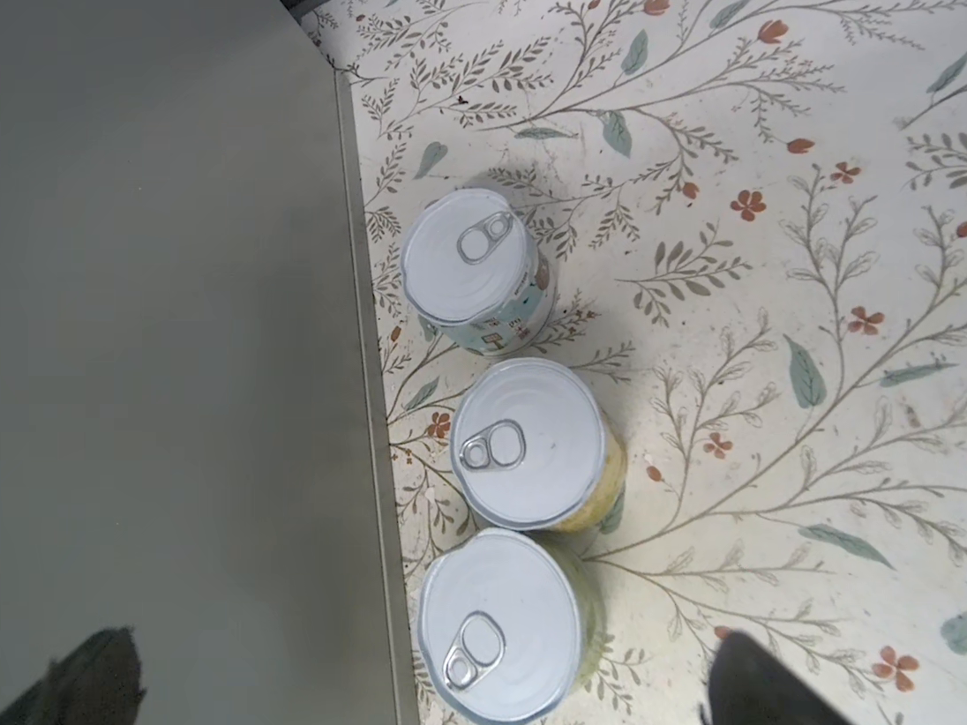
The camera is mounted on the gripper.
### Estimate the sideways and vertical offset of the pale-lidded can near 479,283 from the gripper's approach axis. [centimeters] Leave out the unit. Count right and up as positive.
3.4, -3.6

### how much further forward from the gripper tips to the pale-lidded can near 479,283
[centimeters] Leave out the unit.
23.1

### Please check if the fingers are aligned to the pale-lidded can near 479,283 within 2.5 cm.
Nope.

